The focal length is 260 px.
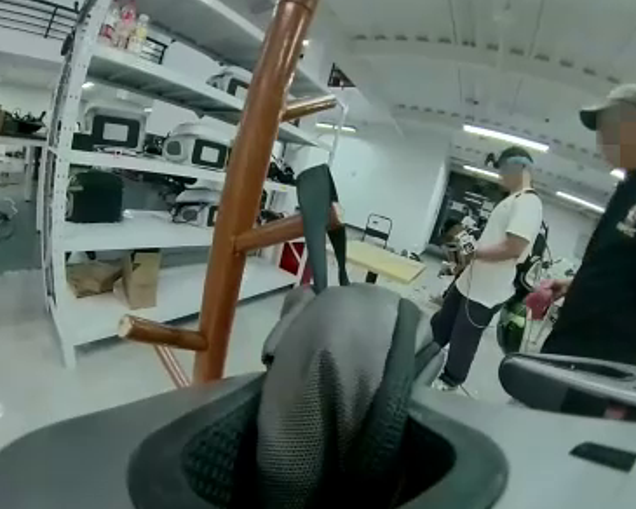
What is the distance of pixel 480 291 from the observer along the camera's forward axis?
142.4 centimetres

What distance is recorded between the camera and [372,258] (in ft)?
5.64

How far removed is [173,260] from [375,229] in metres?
4.01

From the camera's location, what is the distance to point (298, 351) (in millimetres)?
97

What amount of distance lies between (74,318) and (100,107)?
1.04m

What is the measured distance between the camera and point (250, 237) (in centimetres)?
19.5

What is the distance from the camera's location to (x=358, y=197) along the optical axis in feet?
19.04

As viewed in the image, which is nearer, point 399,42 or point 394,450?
point 394,450

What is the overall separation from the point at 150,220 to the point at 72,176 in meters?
0.51

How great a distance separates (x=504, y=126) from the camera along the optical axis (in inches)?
136.90

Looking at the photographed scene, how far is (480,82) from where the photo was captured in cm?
262.7

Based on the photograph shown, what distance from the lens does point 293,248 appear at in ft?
8.41

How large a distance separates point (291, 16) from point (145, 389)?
4.747ft

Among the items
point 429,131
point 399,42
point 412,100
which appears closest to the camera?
point 399,42

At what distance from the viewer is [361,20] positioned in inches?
84.91

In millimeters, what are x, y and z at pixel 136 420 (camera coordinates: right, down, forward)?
(-55, 52, 63)

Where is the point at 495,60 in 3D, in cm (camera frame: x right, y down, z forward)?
(172.7, -184.9, 189.8)

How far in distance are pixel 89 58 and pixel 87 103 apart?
0.955 ft

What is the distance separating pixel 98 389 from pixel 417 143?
601.4 centimetres

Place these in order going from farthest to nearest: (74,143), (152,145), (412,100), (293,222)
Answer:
(412,100) → (152,145) → (74,143) → (293,222)

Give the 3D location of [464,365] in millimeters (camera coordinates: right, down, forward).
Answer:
(975, 739, 1563)

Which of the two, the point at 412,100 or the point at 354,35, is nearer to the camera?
the point at 354,35

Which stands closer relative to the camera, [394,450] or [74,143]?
[394,450]
